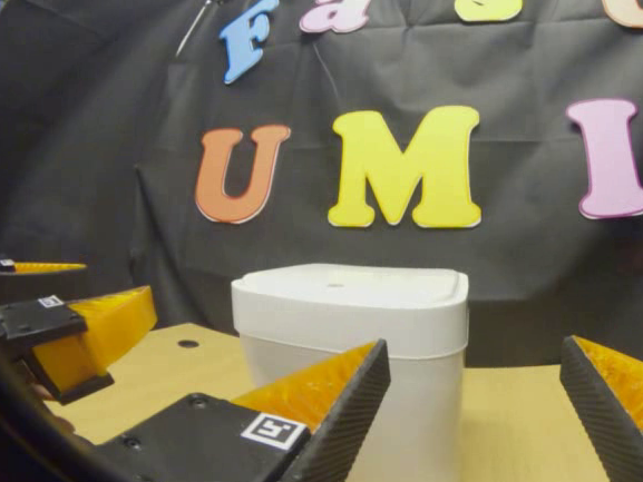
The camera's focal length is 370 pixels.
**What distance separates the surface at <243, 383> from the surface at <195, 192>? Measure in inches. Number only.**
25.8

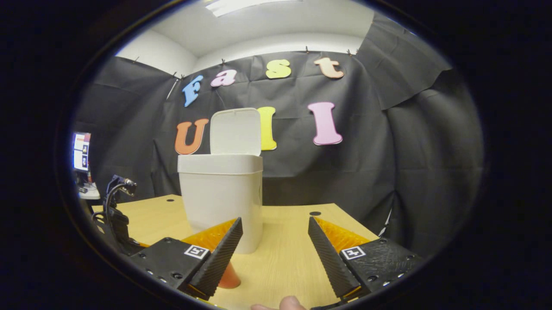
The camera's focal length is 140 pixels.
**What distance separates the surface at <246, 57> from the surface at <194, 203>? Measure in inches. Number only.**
54.0

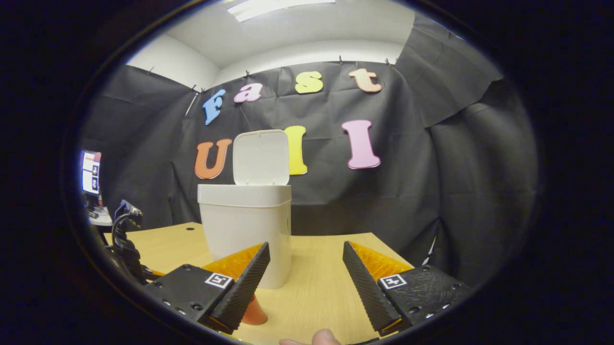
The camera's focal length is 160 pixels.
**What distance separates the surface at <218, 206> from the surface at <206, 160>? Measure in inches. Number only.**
33.8

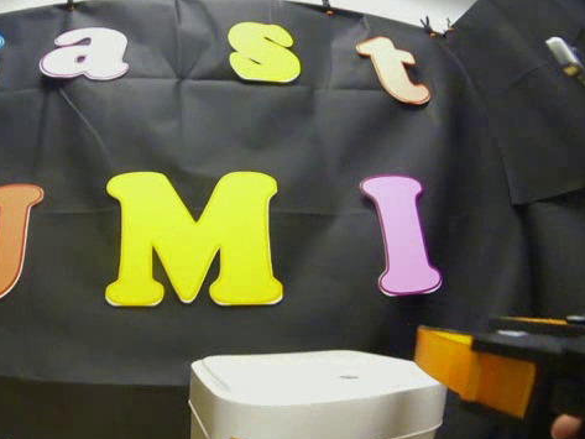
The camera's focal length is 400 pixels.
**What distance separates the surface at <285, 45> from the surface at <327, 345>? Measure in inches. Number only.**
32.3

